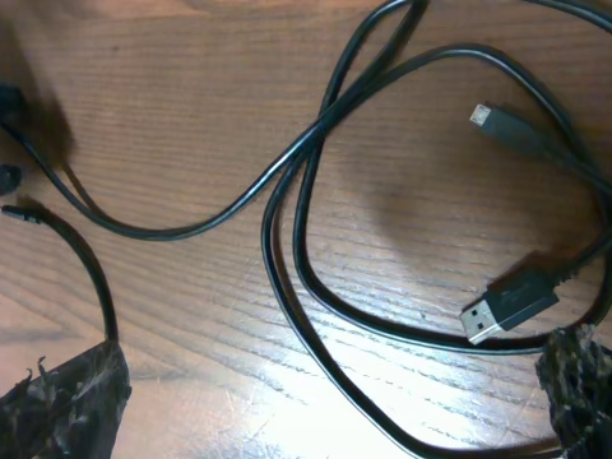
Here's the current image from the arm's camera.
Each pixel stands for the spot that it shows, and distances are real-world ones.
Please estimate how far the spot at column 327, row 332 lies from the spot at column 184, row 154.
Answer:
11.3 cm.
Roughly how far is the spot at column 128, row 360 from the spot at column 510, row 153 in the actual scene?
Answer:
21.3 cm.
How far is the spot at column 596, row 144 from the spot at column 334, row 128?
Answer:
9.8 cm.
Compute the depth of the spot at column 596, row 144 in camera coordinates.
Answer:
13.8 cm.
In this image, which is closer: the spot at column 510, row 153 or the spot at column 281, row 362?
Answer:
The spot at column 510, row 153.
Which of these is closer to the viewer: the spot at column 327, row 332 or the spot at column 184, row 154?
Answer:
The spot at column 327, row 332.
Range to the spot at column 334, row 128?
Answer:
17.8 cm.
